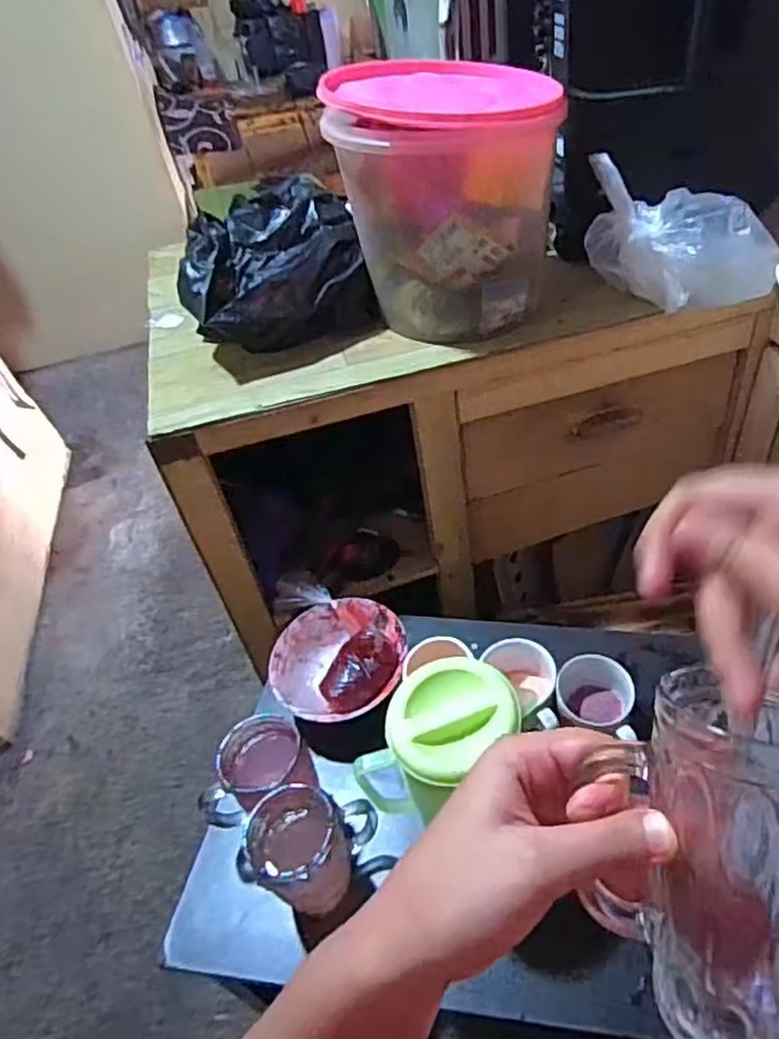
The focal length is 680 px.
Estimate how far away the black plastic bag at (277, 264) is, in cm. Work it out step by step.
Edge pixels: (177, 292), (360, 243)
Actual span ≈ 22.7 cm
Span in the image = √((360 - 177)² + (292 - 243)²) = 189 px
Depth = focal length · actual span / span in the image = 680 · 22.7 / 189 = 81.7 cm
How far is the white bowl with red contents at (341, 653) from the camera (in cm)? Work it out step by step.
Edge pixels: (269, 658), (404, 658)
Actual span ≈ 15.6 cm
Span in the image = 404 - 269 = 135 px
Depth = focal length · actual span / span in the image = 680 · 15.6 / 135 = 78.6 cm
